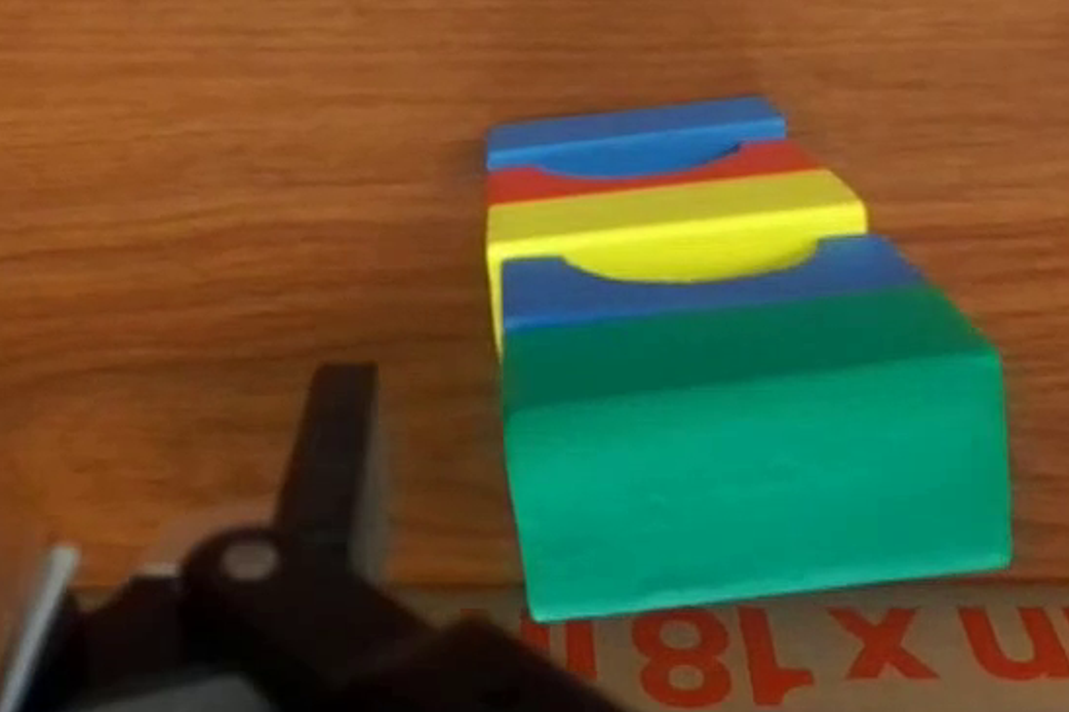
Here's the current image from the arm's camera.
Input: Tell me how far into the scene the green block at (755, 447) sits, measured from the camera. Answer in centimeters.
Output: ~17.4 cm
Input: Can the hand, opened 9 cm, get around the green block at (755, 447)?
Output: yes
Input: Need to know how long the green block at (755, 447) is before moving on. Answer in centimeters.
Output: ~6.0 cm
